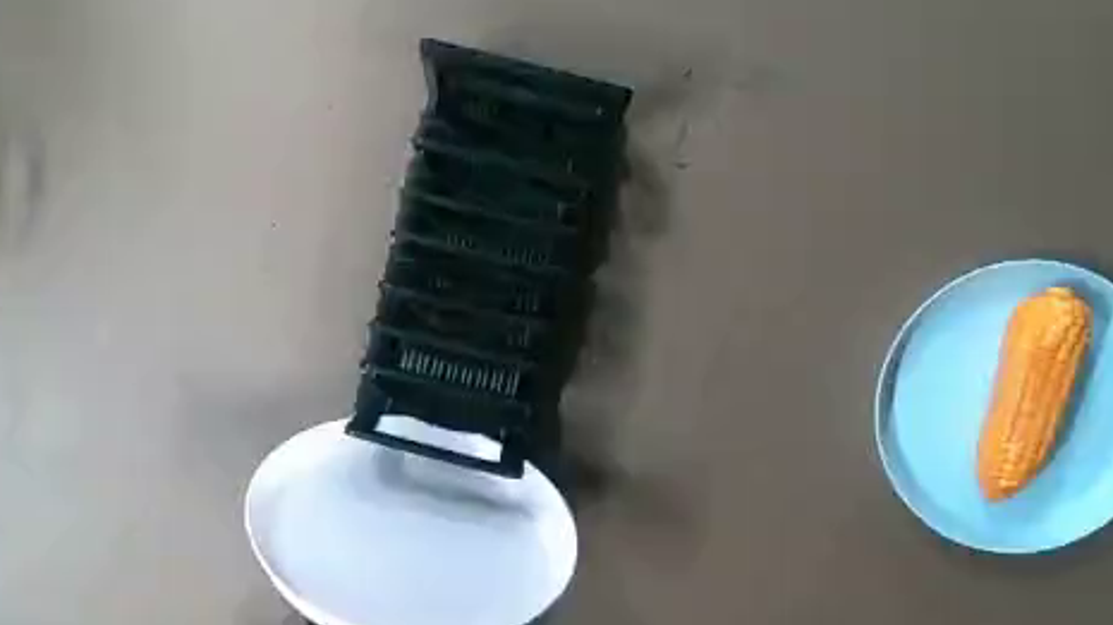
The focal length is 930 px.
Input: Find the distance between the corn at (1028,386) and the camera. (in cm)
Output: 55.1
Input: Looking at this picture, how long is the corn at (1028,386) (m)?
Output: 0.132
